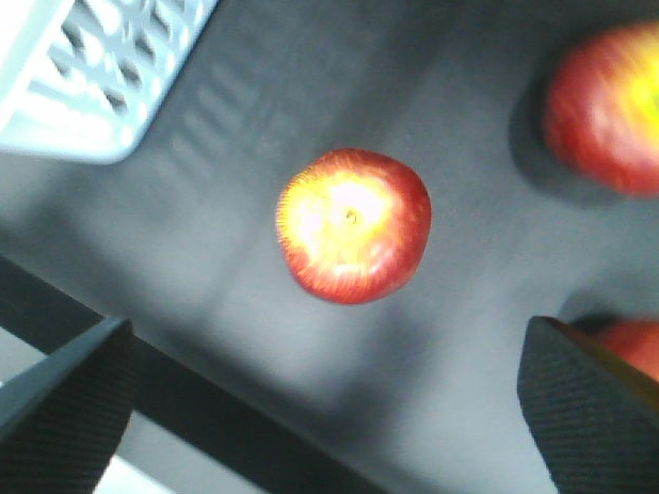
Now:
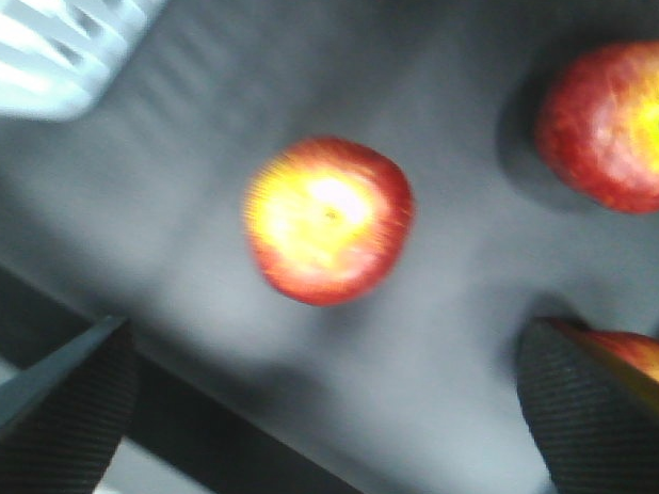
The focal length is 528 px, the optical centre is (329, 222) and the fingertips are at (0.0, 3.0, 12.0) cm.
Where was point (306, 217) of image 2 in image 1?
[329, 219]
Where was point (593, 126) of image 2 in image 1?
[590, 113]
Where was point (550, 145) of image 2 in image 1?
[556, 140]
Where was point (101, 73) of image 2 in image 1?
[140, 116]
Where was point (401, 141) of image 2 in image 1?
[417, 151]
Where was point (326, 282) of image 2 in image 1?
[352, 279]
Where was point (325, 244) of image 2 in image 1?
[348, 243]
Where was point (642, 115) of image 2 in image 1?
[636, 97]
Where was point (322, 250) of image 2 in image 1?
[346, 249]
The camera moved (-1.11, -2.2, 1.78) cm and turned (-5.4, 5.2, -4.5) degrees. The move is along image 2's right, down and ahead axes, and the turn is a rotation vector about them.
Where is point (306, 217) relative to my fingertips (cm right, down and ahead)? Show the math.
Same point in image 1: (329, 219)
Lens distortion: small
With the camera's turn undone = (329, 219) rotated by (5.4, -5.2, 4.5) degrees = (283, 167)
Disparity in y = 167 - 217 = -50 px
Pixels from centre = 167 - 222 = -55 px
Depth = (focal length * move down - pixels from centre * move ahead) / disparity = (528 * (-2.2) - (-55) * 1.78) / (-50) = (-1161.6 - (-97.9)) / (-50) = -1063.7 / (-50) = 21.3 cm
Right of the camera = (x - centre x) * depth / focal length = (306 - 329) * 21.3 / 528 = -0.9 cm
Down from the camera = (y - centre y) * depth / focal length = (217 - 222) * 21.3 / 528 = -0.2 cm
From the fingertips = (right, down, depth) - fingertips = (-0.9, -0.2, 21.3) - (0.0, 3.0, 12.0) = (-0.9, -3.2, 9.3) cm
Is that point where the fingertips would close? no
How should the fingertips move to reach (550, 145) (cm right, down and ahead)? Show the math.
Same point in image 1: (556, 140)
Lens distortion: small
With the camera's turn undone = (556, 140) rotated by (5.4, -5.2, 4.5) degrees = (512, 108)
Disparity in x = 512 - 550 = -38 px
Pixels from centre = 512 - 329 = 183 px
Depth = (focal length * move right - pixels from centre * move ahead) / disparity = (528 * (-1.11) - 183 * 1.78) / (-38) = (-586.08 - 325.74) / (-38) = -911.82 / (-38) = 24.0 cm
Right of the camera = (x - centre x) * depth / focal length = (550 - 329) * 24.0 / 528 = 10.0 cm
Down from the camera = (y - centre y) * depth / focal length = (145 - 222) * 24.0 / 528 = -3.5 cm
From the fingertips = (right, down, depth) - fingertips = (10.0, -3.5, 24.0) - (0.0, 3.0, 12.0) = (10.0, -6.5, 12.0) cm
Is that point where the fingertips would close? no
